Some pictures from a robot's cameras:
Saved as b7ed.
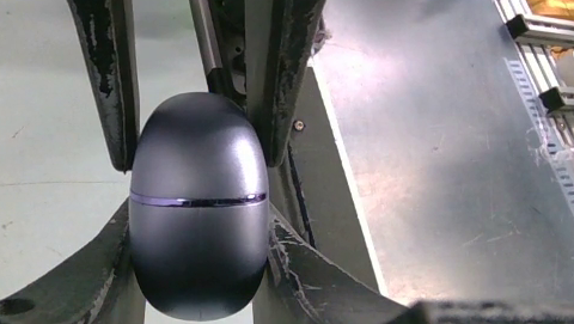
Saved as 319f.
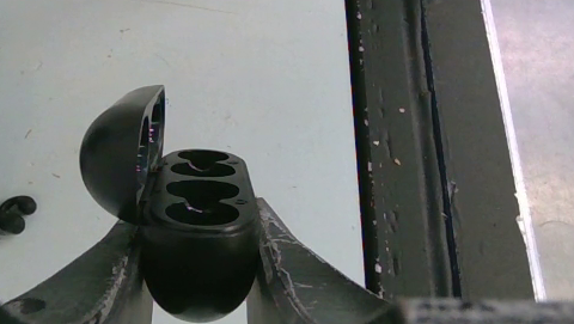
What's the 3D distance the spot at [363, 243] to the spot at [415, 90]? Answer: 5 inches
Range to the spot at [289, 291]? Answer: 3 inches
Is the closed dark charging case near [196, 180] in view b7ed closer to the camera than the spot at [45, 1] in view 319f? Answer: yes
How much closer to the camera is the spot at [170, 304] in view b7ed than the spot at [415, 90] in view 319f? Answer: 14 inches
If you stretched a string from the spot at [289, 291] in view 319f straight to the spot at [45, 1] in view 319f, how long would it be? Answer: 15 inches
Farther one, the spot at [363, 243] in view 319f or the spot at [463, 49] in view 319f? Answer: the spot at [463, 49] in view 319f
